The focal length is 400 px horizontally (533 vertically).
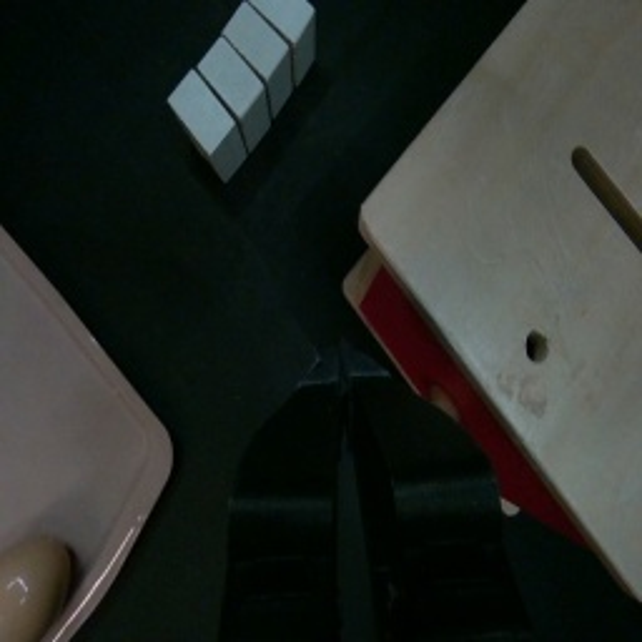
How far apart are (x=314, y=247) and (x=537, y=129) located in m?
0.150

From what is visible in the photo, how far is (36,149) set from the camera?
0.933ft

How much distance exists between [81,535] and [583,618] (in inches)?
12.54

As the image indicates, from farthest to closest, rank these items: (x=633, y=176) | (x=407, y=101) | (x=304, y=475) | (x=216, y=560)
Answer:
(x=407, y=101) → (x=216, y=560) → (x=633, y=176) → (x=304, y=475)

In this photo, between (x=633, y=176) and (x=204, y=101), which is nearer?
(x=633, y=176)

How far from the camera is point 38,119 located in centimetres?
28.8

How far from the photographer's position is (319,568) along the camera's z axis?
7.1 centimetres

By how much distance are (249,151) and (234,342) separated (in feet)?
0.340

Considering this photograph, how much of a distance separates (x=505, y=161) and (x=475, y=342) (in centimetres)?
5.7

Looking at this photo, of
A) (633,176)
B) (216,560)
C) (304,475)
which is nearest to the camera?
(304,475)

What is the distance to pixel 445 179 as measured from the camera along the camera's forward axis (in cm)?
15.8

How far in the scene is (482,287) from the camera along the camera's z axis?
154mm

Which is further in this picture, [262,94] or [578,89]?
[262,94]

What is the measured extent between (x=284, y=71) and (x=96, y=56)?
0.490 feet

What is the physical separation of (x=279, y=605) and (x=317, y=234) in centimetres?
22.6

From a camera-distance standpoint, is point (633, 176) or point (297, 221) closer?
point (633, 176)

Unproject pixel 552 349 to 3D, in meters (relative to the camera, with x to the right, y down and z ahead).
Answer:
(0.089, 0.008, 0.150)

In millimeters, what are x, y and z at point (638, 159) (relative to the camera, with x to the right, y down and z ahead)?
(129, -50, 159)

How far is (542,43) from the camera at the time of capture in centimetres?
16.5

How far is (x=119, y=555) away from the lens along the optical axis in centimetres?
23.9

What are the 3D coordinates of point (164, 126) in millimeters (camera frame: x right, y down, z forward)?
(-115, -108, 288)

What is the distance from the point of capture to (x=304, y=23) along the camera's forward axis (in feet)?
0.849

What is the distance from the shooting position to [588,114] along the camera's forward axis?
0.161 m
